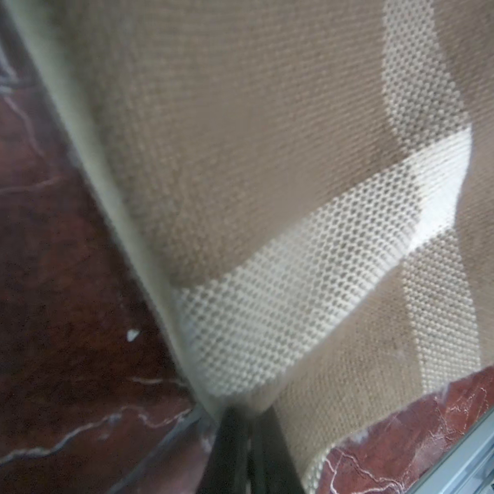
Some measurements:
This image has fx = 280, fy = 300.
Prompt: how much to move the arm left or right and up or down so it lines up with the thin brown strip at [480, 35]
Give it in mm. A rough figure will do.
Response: Right: 66 mm, up: 103 mm.

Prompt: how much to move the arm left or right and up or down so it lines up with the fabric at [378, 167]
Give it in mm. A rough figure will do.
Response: Right: 38 mm, up: 71 mm.

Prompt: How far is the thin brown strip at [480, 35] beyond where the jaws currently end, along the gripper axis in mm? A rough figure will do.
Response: About 33 mm.

